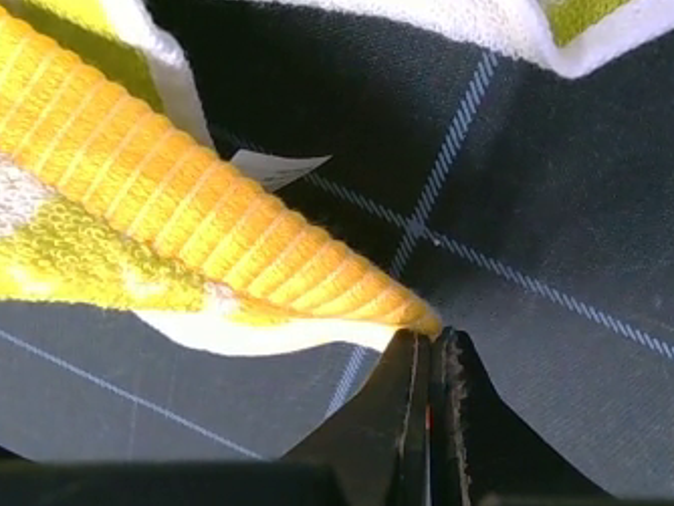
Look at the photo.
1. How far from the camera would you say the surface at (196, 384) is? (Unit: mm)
226 mm
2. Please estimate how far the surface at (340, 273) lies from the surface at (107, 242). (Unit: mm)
37 mm
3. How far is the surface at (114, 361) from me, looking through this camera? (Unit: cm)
23.5 cm
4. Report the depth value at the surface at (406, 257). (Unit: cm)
16.5 cm
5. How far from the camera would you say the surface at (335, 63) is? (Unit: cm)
14.2 cm
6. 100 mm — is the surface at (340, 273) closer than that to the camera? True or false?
false
